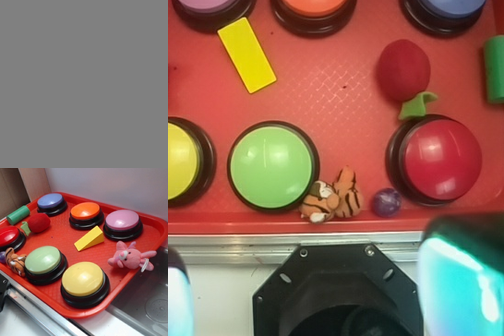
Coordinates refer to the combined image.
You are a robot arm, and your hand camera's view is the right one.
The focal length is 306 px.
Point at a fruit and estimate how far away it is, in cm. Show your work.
Pixel: (403, 70)
Endpoints: (388, 43), (415, 96)
Size in the image = √((415 − 388)² + (96 − 43)²) = 59 px
Real size ≈ 5.4 cm
Depth = focal length × real size ÷ size in the image = 306 × 5.4 ÷ 59 = 28.0 cm
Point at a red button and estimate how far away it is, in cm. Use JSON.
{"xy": [438, 157], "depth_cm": 26.5}
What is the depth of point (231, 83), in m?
0.307
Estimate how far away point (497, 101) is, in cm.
29.4
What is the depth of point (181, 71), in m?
0.311
